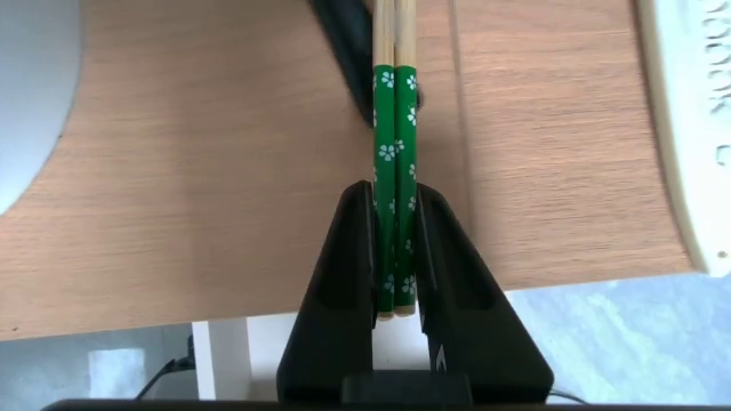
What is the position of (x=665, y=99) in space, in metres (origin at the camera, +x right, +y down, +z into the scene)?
(0.125, -0.044, 0.156)

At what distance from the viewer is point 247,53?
15.0 cm

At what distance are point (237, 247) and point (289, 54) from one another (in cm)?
8.1

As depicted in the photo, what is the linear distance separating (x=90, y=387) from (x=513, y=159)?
1093mm

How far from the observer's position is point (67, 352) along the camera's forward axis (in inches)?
34.15

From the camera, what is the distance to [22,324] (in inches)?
5.55

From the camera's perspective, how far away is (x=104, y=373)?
86.5 cm

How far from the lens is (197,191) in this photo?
0.147 meters

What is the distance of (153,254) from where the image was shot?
0.475 feet

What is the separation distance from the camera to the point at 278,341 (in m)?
0.544

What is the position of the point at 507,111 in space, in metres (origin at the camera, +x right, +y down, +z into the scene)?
(0.060, -0.040, 0.159)

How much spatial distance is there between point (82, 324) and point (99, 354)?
0.938 meters

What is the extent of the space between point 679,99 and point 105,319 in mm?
248

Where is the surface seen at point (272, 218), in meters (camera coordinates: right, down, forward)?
(-0.037, 0.005, 0.149)

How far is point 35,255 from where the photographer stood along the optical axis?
139mm

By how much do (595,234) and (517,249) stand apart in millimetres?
36

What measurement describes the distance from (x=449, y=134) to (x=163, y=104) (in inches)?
4.53

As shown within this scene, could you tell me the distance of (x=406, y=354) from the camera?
21.80 inches
